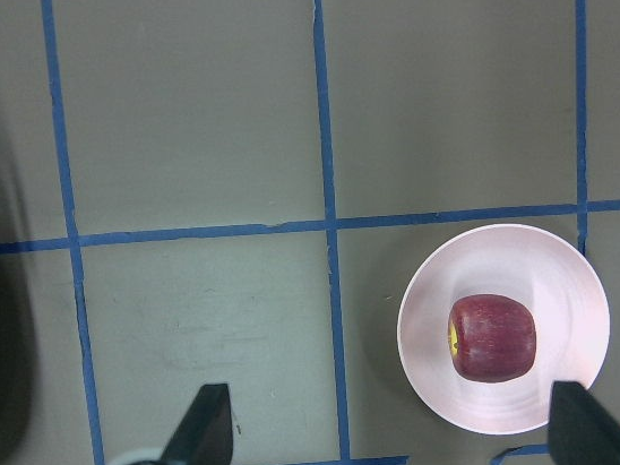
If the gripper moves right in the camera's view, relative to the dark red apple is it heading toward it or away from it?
Toward it

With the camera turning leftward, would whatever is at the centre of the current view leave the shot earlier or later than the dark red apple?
Later

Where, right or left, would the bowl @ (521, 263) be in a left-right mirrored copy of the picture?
Left

